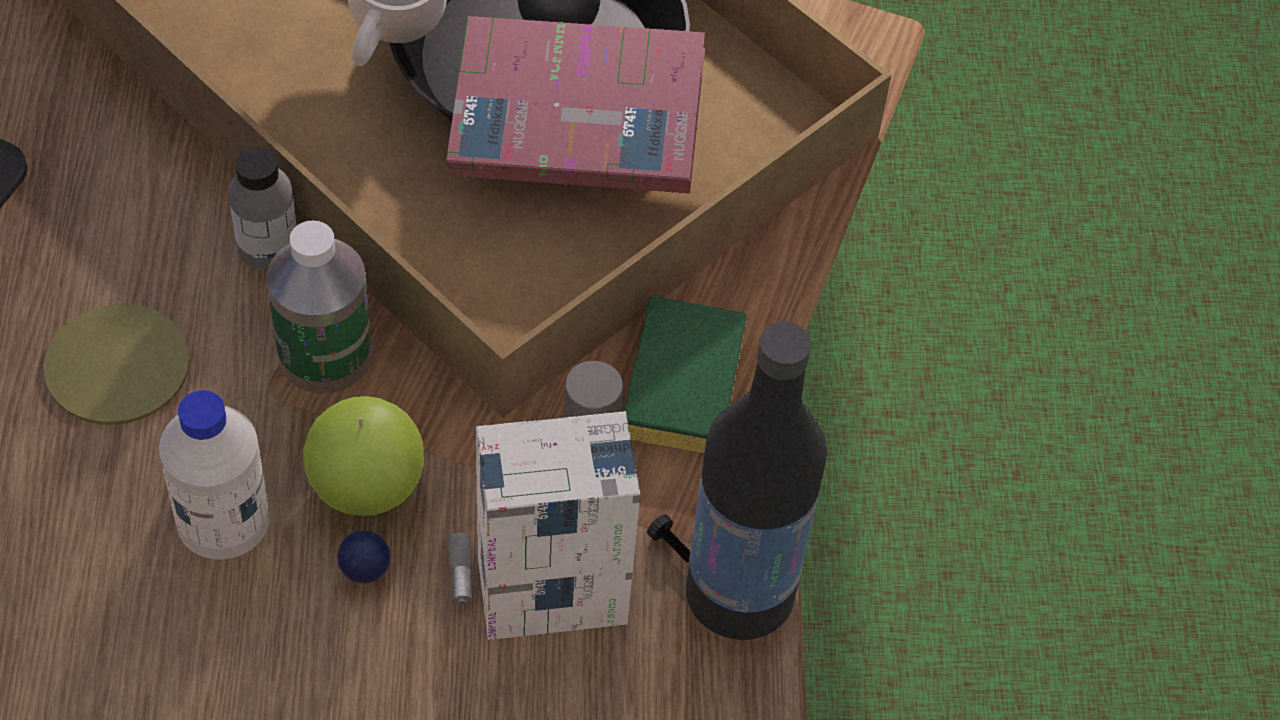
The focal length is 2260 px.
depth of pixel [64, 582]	5 ft
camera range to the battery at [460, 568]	5 ft
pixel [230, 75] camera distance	6 ft
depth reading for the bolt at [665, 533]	5 ft
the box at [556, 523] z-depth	5 ft
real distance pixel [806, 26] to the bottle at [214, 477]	2 ft
